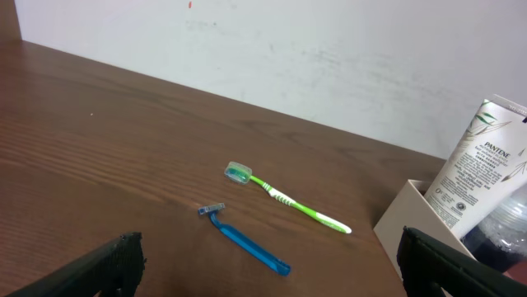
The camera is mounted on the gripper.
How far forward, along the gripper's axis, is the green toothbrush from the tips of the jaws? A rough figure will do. about 251 millimetres
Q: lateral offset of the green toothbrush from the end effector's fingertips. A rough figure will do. 36 millimetres left
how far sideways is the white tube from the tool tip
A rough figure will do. 197 millimetres right
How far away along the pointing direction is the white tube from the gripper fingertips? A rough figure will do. about 135 millimetres
